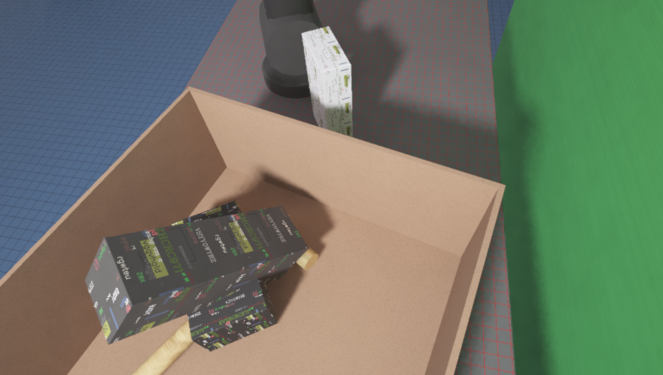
How far is the box seen at (328, 81) from me, looking through this camera?
0.507 meters
Camera-to-spot at pixel (33, 229) range?
1.562 meters
Guess how far the spot at pixel (440, 254) is from the lens.
0.513 meters
Tell me how far into the scene the spot at pixel (445, 262) sits, measured from the camera.
0.507 meters
Between the spot at pixel (150, 114) and the spot at pixel (206, 336), what's closest to the camera?
the spot at pixel (206, 336)
Depth of the spot at pixel (119, 237) from the viewer?
0.333 meters
What distance separates the spot at pixel (445, 262) from the box seen at (328, 81)?
0.290 meters
